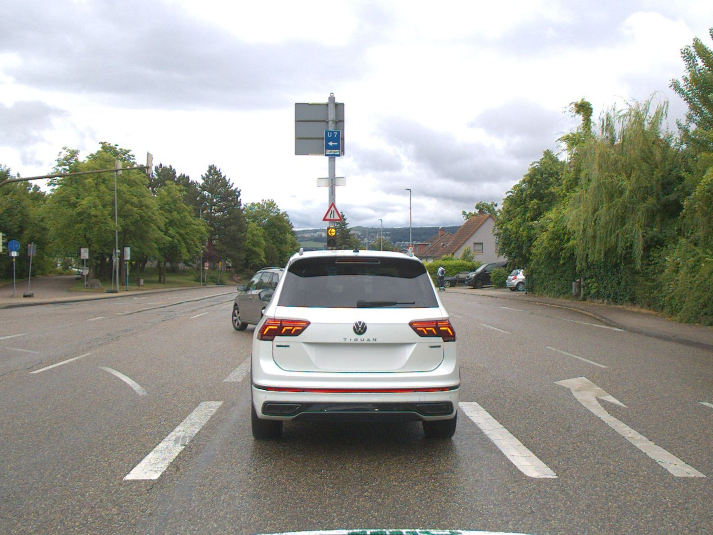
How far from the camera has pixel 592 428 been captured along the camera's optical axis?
6.95 meters

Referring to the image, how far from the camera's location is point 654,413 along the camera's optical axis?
7612mm

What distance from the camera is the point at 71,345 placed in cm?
1496

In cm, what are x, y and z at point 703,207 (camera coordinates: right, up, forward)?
(854, 139, 1758)

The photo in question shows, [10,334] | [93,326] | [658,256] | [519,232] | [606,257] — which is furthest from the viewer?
[519,232]

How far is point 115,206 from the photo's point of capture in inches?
2286

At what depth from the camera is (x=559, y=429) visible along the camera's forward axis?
706 centimetres

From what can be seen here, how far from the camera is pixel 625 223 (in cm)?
2626

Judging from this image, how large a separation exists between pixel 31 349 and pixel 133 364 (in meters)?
3.76

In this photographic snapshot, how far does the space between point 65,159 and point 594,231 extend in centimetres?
3985

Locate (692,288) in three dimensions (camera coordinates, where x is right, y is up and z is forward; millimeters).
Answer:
(9397, -566, 19975)

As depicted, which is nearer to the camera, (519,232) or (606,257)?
(606,257)

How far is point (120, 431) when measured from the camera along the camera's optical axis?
679 cm

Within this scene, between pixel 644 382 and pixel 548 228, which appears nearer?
pixel 644 382

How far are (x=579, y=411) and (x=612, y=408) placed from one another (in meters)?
0.49

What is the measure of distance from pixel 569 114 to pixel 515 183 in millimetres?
8380

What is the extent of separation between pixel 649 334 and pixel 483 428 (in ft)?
41.2

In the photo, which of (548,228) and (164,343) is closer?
(164,343)

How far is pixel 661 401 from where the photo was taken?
27.8ft

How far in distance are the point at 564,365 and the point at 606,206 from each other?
16.0 meters

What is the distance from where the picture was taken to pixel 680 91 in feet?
59.4

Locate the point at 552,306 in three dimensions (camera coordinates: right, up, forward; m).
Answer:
(8.45, -1.59, 30.87)

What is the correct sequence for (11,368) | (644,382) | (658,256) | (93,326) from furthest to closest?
1. (658,256)
2. (93,326)
3. (11,368)
4. (644,382)
